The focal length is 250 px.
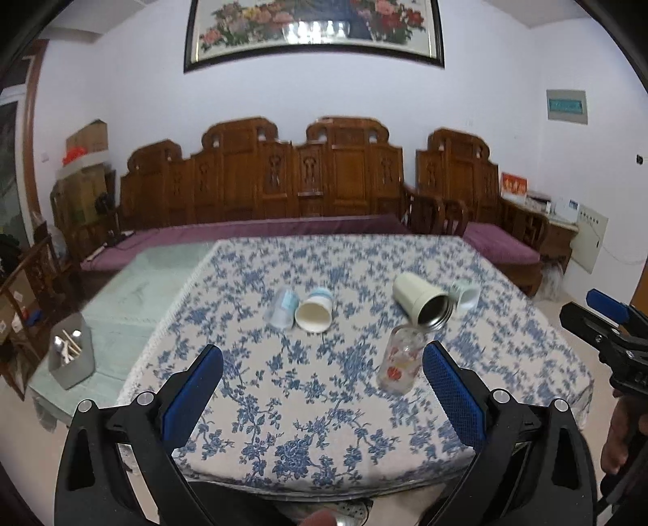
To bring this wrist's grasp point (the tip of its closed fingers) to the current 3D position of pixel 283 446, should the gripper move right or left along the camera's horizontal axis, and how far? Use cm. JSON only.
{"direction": "left", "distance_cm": 5.5}

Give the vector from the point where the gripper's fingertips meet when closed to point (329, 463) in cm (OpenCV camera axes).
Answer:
(0.8, 21.0, 12.6)

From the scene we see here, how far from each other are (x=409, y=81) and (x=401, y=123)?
1.102 ft

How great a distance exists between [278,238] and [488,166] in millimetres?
1608

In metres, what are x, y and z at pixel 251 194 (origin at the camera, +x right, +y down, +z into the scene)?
(-0.457, -0.512, 1.481)

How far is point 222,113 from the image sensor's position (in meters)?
1.296

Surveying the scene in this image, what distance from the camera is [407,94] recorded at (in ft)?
4.146

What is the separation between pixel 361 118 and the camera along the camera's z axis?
1.338 m

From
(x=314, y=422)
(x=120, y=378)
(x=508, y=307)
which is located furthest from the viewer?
(x=508, y=307)

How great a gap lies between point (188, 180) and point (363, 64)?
1.411 m

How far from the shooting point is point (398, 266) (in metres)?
0.719

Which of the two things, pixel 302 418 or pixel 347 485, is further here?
pixel 302 418

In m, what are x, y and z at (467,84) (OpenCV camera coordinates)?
(1.043, -1.385, 1.171)

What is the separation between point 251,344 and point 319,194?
122.7 centimetres

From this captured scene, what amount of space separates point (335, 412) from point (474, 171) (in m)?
1.788

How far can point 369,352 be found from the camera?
1.429ft

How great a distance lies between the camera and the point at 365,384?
373 mm

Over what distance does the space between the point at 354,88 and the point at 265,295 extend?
1455mm

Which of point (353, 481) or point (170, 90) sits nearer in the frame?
point (353, 481)

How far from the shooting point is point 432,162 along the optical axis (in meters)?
1.434

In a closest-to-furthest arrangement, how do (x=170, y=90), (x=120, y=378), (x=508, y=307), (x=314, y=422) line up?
(x=314, y=422)
(x=120, y=378)
(x=508, y=307)
(x=170, y=90)

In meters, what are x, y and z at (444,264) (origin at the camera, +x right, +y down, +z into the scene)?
(0.387, -0.035, 0.735)

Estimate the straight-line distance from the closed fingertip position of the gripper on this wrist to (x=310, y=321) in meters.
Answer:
0.356

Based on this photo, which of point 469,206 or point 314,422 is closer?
point 314,422

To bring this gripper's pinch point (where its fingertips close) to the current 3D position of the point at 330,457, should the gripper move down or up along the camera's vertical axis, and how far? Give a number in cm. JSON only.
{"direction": "down", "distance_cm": 20.5}

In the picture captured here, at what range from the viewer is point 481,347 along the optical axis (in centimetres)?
41.8

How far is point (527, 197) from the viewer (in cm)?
141.3
